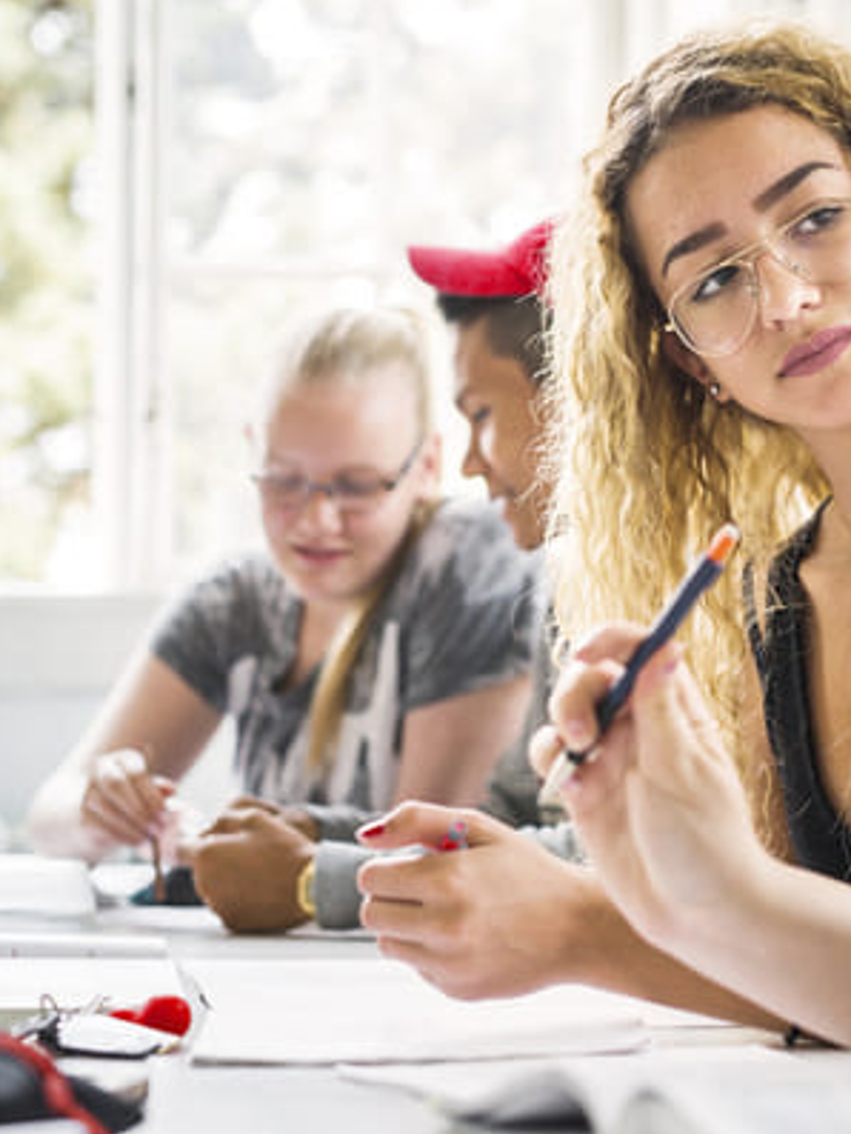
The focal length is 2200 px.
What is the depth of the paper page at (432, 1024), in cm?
129.2
